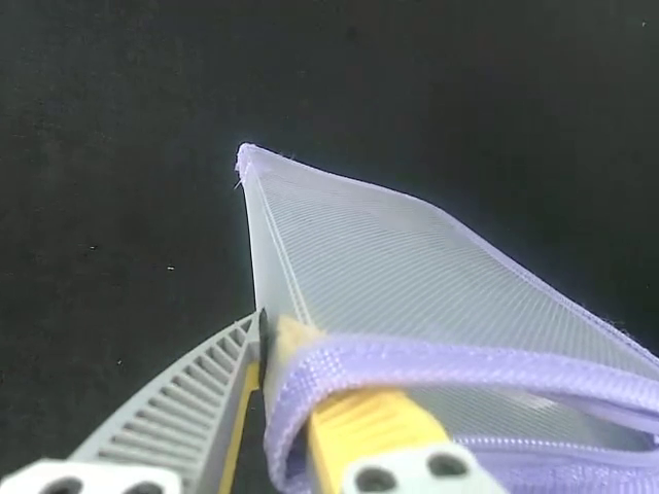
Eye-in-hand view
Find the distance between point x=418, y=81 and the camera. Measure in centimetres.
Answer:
about 30.6 centimetres
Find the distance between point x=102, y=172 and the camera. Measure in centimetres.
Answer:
about 27.6 centimetres
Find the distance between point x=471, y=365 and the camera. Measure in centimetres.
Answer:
about 10.2 centimetres
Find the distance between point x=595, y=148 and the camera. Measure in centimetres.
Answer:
about 31.9 centimetres
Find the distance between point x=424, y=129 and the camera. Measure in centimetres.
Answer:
about 30.4 centimetres
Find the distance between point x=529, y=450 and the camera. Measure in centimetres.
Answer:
about 12.2 centimetres
